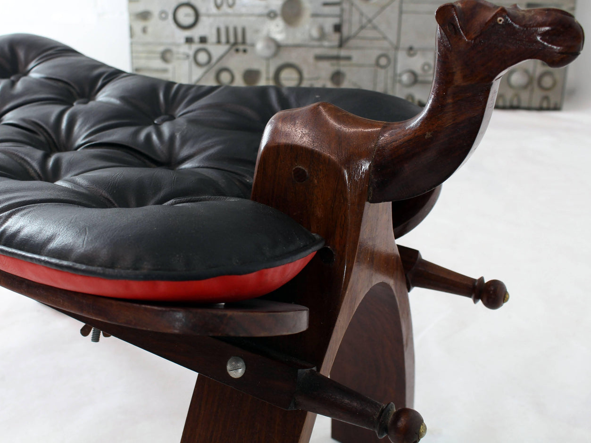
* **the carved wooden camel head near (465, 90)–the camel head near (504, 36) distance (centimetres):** 5.0
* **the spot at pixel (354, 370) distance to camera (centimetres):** 104.3
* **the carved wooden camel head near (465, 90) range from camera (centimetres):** 69.3
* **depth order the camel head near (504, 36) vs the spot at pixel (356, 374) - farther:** spot at pixel (356, 374)
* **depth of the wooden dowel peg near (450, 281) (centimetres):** 96.2
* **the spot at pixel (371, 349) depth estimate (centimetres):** 100.8
